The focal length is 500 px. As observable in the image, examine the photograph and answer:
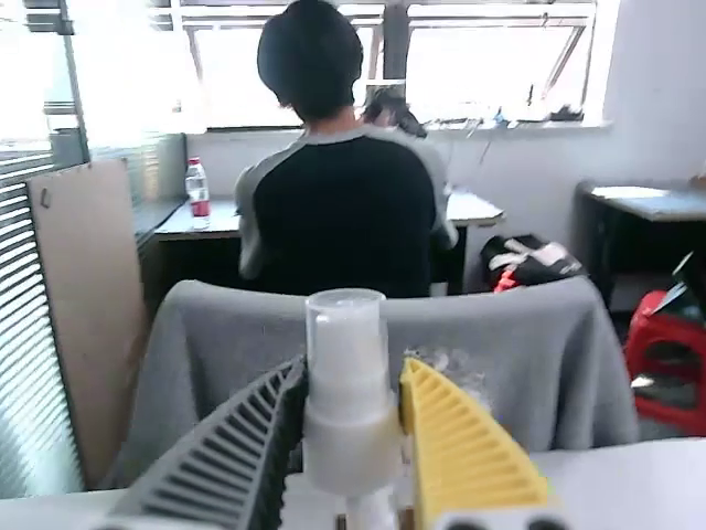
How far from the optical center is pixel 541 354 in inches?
20.65

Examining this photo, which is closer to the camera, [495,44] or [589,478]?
[589,478]

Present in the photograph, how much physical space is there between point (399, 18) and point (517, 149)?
71.6 centimetres

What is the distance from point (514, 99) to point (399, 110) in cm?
65.7

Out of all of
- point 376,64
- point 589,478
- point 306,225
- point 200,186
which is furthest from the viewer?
point 376,64

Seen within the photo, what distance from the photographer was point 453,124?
84.14 inches

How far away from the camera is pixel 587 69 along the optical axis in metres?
2.102

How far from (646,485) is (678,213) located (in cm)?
148.3

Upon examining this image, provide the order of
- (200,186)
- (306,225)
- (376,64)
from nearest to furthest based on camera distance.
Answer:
(306,225)
(200,186)
(376,64)

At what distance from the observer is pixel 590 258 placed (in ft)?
7.148

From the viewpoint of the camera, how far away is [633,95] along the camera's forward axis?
6.705 ft

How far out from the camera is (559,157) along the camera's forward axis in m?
2.097

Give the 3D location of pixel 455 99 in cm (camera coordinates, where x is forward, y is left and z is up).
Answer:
(214.5, -43.0, 71.6)

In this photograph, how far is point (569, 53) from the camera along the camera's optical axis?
6.858 ft

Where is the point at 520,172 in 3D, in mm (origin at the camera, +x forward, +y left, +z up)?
(2103, -696, 396)

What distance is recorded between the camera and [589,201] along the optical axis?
2.139m

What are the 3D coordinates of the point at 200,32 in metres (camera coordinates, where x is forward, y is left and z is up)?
(2.001, 0.618, 0.936)

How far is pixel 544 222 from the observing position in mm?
2154

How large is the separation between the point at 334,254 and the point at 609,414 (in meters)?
0.456

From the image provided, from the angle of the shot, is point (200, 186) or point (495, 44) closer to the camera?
point (200, 186)

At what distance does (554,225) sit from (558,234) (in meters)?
0.045

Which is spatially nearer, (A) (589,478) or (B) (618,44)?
(A) (589,478)

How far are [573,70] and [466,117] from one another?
475mm
